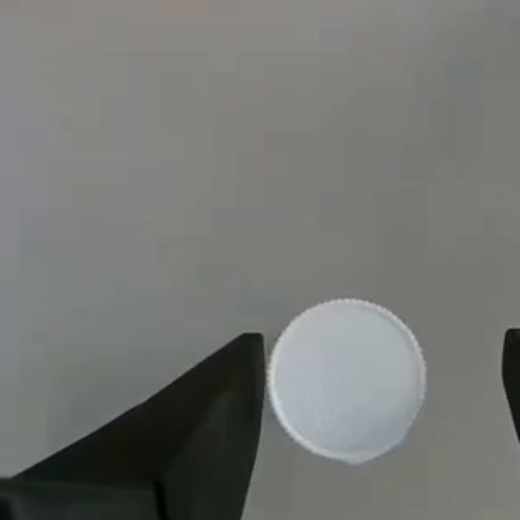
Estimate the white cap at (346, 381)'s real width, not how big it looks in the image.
2.3 cm
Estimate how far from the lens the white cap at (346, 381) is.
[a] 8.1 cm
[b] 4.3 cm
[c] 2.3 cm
[a] 8.1 cm
